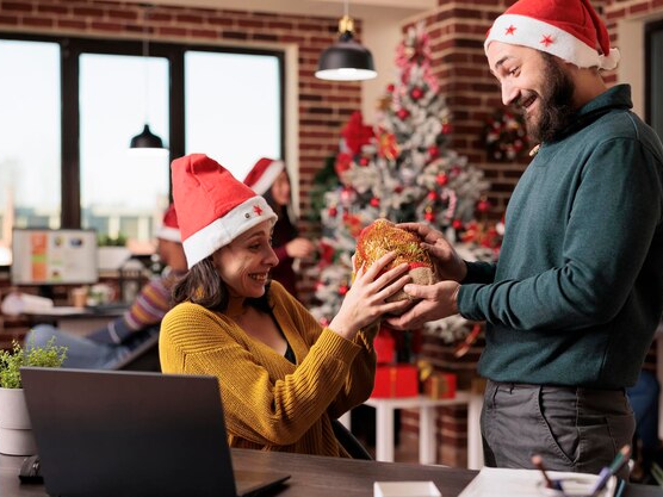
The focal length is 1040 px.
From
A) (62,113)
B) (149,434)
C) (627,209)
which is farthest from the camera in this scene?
(62,113)

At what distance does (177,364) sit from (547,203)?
81 centimetres

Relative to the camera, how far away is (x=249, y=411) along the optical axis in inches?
79.6

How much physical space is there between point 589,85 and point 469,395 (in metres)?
3.46

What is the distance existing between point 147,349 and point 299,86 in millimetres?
3809

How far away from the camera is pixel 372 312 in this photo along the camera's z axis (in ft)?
6.89

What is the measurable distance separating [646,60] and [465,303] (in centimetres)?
443

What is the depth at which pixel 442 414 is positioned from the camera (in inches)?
237

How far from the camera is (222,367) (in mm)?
2048

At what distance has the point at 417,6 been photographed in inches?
247

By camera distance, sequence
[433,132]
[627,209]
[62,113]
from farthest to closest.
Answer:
[62,113] → [433,132] → [627,209]

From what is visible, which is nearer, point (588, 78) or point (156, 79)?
point (588, 78)

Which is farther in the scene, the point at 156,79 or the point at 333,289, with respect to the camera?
the point at 156,79

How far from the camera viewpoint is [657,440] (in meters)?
5.25

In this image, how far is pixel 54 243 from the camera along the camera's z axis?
23.6 feet

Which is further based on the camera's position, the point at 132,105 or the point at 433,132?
the point at 132,105

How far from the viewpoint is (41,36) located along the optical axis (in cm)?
738

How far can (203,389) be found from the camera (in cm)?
152

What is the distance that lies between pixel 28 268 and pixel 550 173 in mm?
5628

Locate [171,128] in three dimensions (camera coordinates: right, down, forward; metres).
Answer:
(-1.20, -0.90, 7.72)

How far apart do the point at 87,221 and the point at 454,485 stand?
6.28 m

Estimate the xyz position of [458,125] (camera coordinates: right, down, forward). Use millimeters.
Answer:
(724, -700, 5911)

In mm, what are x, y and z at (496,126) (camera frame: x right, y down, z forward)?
(932, -686, 5855)
